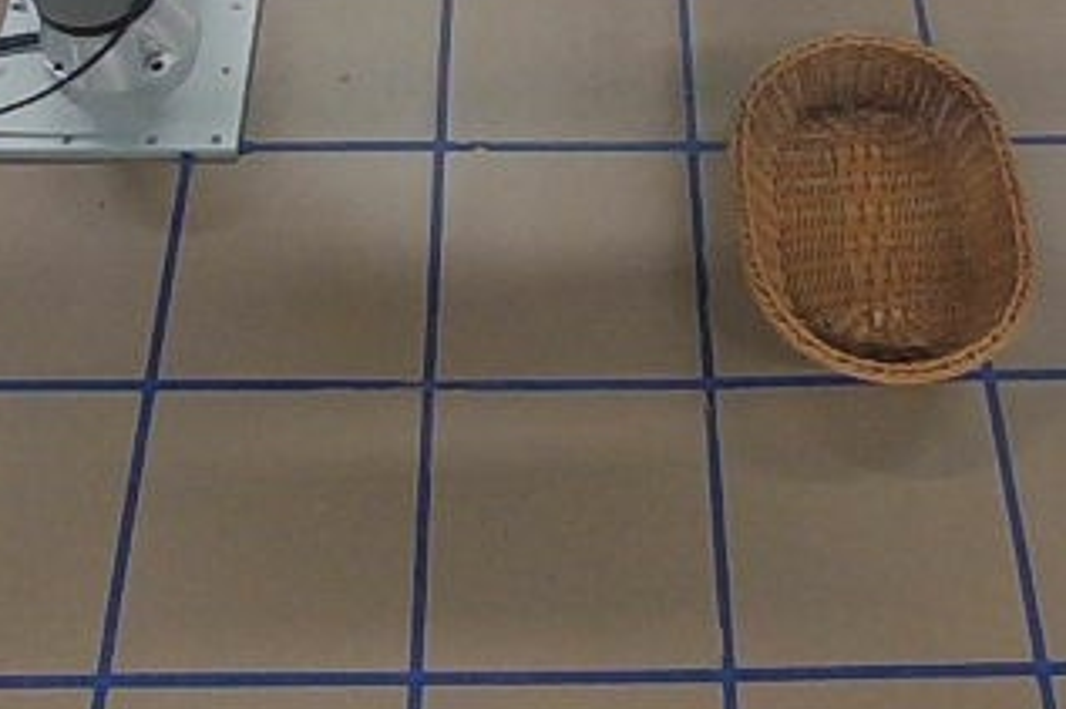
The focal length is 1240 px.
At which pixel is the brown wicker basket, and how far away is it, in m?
(886, 206), 1.122 m
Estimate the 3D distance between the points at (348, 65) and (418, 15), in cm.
9.1
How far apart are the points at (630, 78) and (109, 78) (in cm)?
49.6
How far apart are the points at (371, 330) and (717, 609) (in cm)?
37.4
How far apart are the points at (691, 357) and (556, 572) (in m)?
0.22
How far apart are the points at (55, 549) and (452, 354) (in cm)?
35.5
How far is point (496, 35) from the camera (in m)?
1.25
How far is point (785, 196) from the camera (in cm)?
113.5
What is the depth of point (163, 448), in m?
1.04
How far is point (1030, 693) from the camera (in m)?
0.94
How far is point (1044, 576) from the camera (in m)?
0.98
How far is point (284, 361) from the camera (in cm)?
107.8
